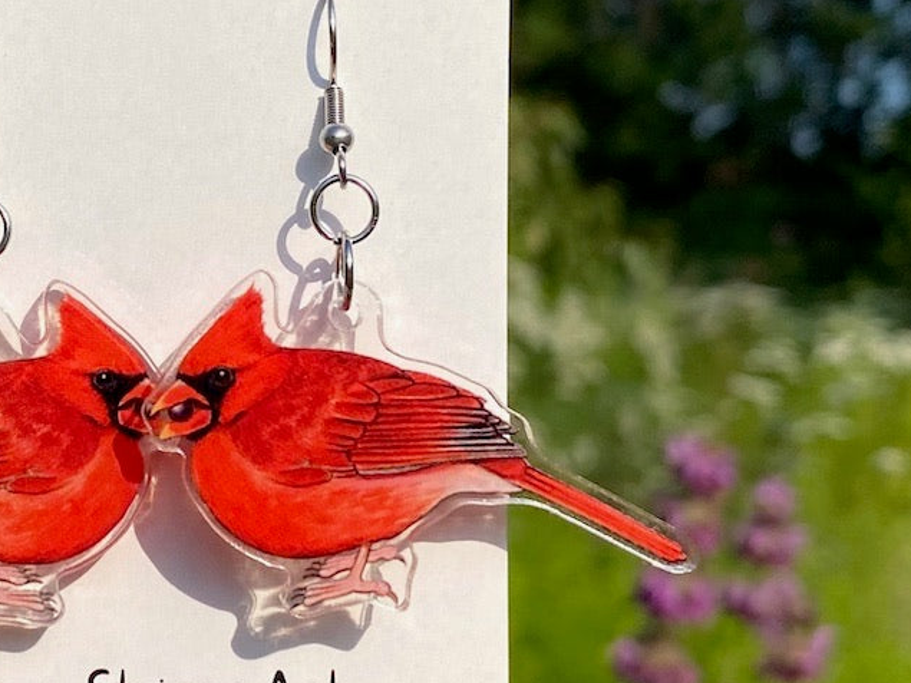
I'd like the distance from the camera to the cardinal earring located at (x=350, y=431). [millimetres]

About 195 millimetres

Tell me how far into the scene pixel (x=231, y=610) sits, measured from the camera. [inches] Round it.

About 8 inches

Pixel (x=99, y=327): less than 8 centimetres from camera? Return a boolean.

False

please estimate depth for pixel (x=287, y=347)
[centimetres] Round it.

About 20 centimetres

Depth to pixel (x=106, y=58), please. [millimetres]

About 201 millimetres

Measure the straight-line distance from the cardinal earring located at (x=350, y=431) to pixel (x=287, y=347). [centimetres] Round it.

About 1 centimetre

